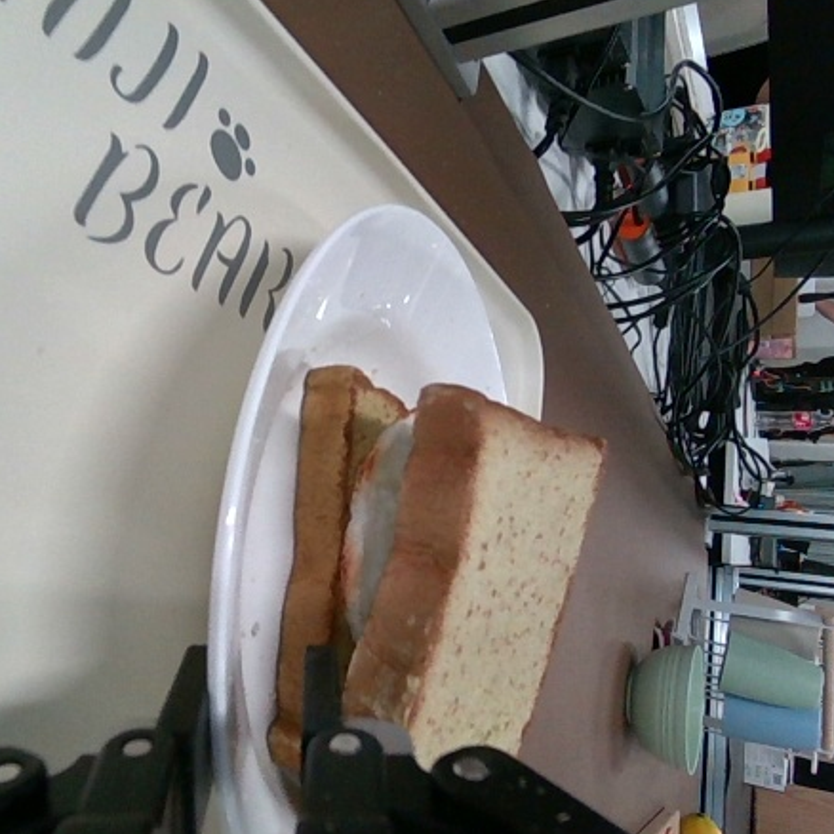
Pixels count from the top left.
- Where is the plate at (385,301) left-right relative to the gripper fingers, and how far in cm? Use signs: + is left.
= -3.5
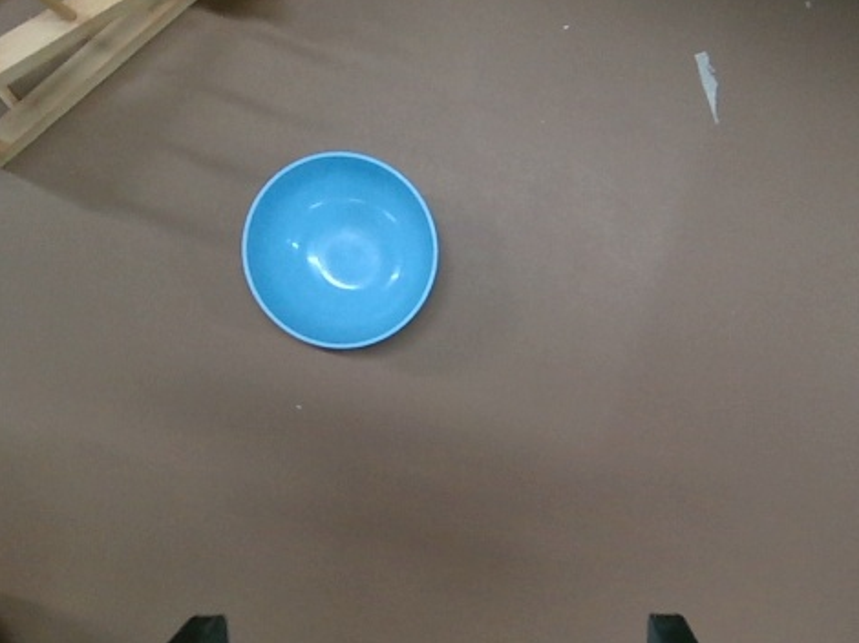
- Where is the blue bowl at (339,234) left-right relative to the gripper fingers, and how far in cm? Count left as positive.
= +9.8
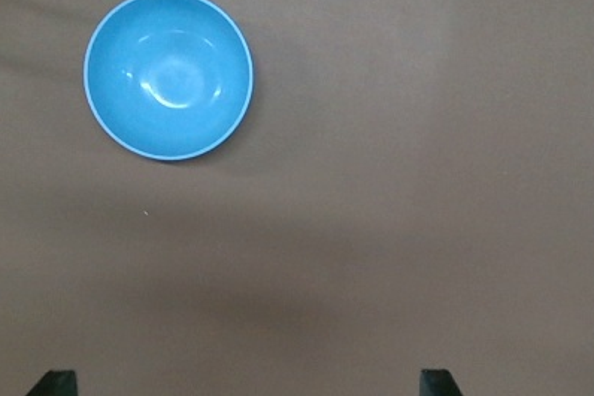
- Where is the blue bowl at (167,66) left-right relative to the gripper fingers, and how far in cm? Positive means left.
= +9.2
